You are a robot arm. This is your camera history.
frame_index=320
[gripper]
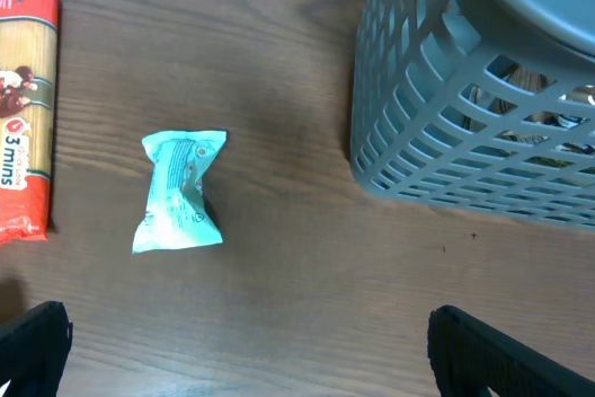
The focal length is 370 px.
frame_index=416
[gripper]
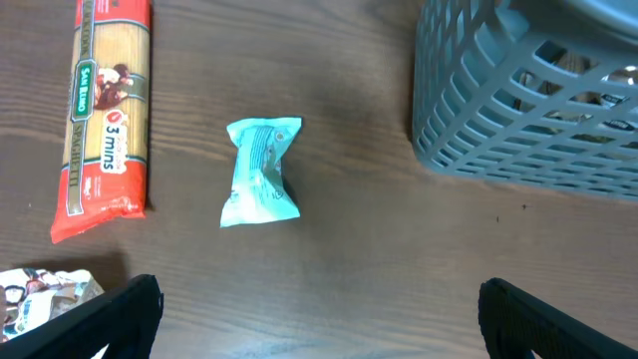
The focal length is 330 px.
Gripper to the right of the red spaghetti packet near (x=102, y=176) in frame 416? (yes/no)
yes
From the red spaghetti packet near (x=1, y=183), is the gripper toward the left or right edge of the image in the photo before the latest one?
right
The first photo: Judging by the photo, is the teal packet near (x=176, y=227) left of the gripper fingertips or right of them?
left
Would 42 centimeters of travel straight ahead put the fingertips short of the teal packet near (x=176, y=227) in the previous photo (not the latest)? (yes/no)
no
